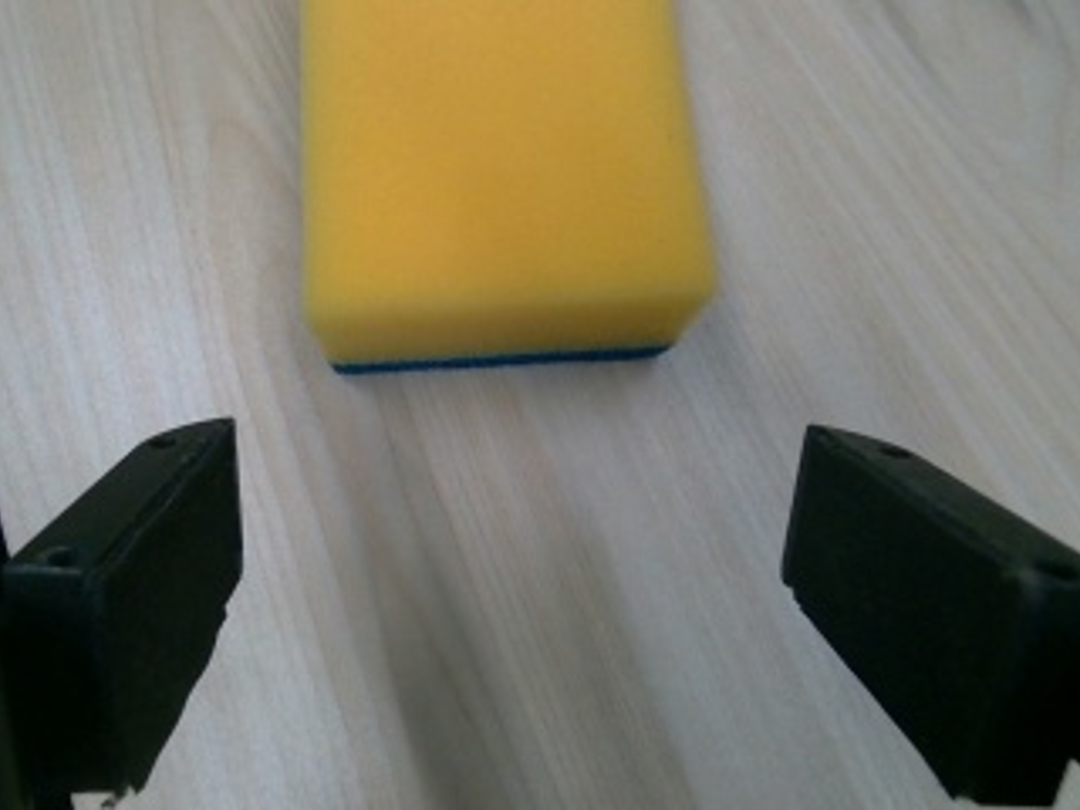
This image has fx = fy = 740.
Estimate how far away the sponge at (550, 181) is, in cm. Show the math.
Real size ≈ 6.8 cm
Edge pixels: (306, 186), (701, 179)
Size in pixels = √((701 − 306)² + (186 − 179)²) = 395 px
Depth = focal length × real size / size in pixels = 740 × 6.8 / 395 = 12.7 cm
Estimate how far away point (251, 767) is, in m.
0.14
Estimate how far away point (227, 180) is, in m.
0.16
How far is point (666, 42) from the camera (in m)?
0.13
